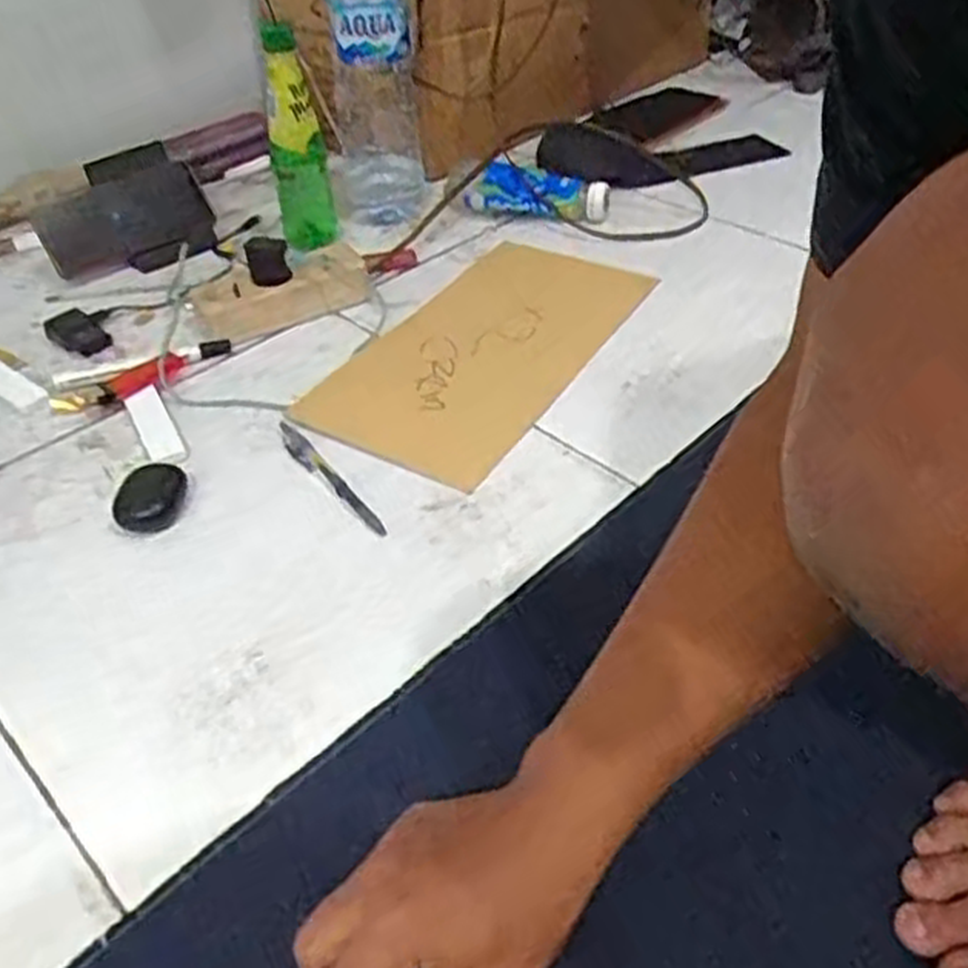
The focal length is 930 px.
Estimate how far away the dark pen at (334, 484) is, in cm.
67.5
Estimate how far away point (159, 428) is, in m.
0.726
